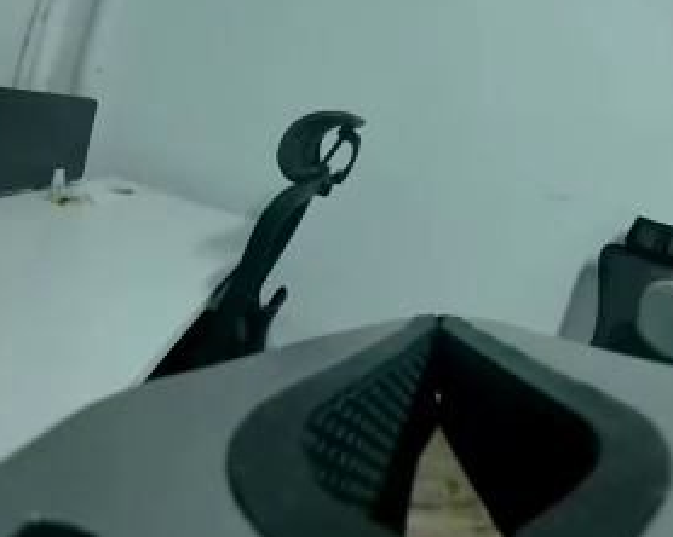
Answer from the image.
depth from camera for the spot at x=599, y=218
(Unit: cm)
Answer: I'd say 124.3cm.
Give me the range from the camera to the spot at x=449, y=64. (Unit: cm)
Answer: It's roughly 105.6cm from the lens.
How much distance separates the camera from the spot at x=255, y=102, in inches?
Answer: Depth: 43.6in.
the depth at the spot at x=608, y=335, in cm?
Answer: Maybe 116.3cm.
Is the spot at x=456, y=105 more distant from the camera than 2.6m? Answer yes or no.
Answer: no
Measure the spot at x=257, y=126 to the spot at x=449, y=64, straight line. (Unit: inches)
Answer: About 26.8in, straight-line.
